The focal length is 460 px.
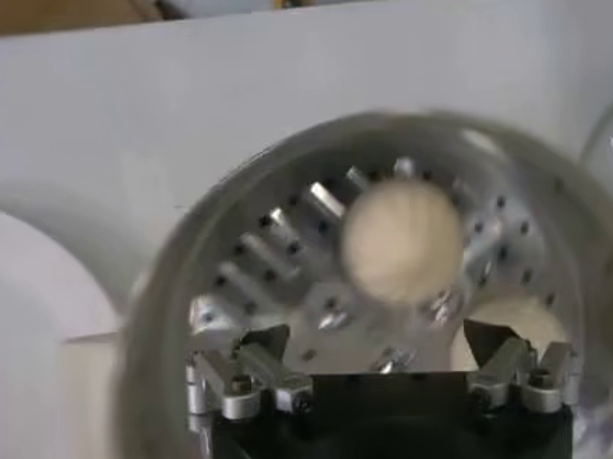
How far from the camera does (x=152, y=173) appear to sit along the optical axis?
43.4cm

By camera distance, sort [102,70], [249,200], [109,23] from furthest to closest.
[109,23]
[102,70]
[249,200]

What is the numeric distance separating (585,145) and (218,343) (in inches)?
15.83

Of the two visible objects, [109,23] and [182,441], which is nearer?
[182,441]

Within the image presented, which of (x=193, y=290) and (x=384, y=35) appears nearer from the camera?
(x=193, y=290)

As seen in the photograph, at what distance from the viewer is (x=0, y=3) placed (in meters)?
1.11

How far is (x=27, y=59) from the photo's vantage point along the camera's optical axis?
1.377 ft

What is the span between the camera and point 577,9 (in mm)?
425

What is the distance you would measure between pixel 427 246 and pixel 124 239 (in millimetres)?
300

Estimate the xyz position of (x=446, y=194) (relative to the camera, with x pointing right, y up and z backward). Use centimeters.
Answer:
(9.1, 2.3, -29.1)

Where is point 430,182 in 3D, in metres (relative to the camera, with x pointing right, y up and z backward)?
(0.081, 0.031, -0.291)

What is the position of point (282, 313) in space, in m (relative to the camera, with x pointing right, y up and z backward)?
(-0.014, -0.053, -0.298)

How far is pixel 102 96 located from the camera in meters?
0.42

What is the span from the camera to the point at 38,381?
1.473ft

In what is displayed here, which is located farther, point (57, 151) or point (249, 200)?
point (57, 151)

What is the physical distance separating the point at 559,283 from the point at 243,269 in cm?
21.2

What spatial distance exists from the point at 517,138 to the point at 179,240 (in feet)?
0.57

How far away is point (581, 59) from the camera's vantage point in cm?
43.0

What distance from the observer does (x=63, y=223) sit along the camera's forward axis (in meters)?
0.44

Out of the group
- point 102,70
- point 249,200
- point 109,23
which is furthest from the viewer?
point 109,23

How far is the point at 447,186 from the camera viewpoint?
11.47 inches

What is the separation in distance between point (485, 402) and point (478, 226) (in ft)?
0.56

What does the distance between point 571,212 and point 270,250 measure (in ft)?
0.62
